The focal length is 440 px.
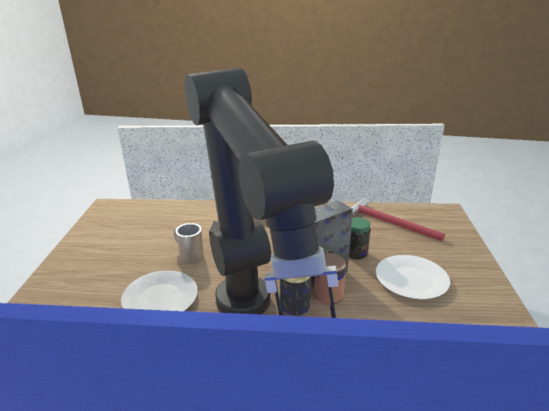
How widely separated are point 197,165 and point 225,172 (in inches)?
38.85

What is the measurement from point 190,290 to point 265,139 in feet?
1.879

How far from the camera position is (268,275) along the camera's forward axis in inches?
29.18

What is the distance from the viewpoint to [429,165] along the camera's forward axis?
1844mm

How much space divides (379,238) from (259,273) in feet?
1.312

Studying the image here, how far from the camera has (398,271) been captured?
121.7 cm

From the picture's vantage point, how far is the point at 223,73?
906mm

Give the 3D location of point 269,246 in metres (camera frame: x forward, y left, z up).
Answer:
(1.012, 0.013, -0.095)

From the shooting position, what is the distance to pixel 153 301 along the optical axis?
1114 millimetres

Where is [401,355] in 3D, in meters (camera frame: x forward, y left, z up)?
(0.379, -0.106, -0.126)

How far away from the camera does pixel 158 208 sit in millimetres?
1549

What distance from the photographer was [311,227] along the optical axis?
69.3cm

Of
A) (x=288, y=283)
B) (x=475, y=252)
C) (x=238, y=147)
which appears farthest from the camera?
(x=475, y=252)

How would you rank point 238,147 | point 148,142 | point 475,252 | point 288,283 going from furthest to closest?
1. point 148,142
2. point 475,252
3. point 288,283
4. point 238,147

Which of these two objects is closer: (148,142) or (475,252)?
(475,252)

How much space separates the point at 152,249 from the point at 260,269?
34.6 cm

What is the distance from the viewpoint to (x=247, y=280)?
1.041 m

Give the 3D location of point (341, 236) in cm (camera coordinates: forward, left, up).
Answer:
(114.7, -17.2, -8.1)

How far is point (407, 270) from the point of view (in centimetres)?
122.3

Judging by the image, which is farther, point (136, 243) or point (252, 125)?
point (136, 243)

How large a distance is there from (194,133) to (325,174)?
1.258 m

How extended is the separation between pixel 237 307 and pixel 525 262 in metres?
1.779
